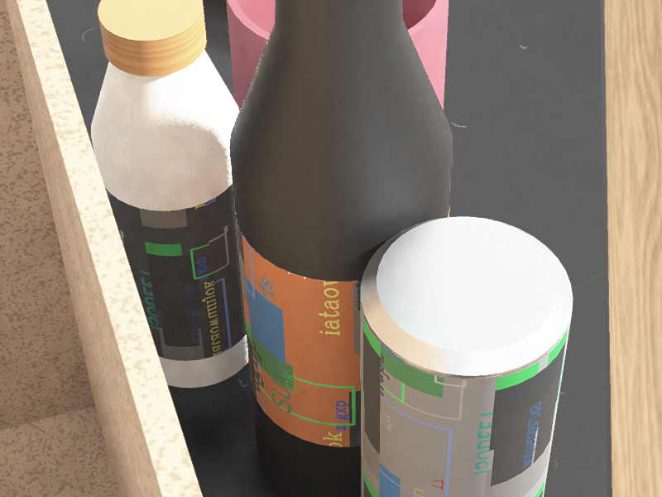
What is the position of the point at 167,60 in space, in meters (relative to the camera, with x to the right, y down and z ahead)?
(-0.046, -0.053, 0.420)

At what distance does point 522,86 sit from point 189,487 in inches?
16.64

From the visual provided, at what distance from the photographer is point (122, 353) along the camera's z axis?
0.242m

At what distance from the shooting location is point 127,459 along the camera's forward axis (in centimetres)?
32.8

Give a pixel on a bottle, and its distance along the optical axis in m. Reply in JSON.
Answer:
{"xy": [173, 184], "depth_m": 0.443}

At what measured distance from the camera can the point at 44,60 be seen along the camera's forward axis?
0.965 feet

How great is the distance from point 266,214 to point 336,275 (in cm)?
2.5

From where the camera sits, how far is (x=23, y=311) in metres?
0.463

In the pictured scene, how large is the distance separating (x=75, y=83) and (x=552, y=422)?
312mm

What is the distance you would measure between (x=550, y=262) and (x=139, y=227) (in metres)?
0.145

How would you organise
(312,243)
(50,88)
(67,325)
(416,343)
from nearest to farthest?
(50,88), (416,343), (312,243), (67,325)

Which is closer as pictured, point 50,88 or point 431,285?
point 50,88

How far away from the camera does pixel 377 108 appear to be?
365mm

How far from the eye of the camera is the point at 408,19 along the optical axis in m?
0.541

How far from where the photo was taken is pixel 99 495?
482 millimetres

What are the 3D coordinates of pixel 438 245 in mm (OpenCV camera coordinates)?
(27, -1, 375)

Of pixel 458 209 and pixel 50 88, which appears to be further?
pixel 458 209

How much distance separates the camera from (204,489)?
0.486 meters
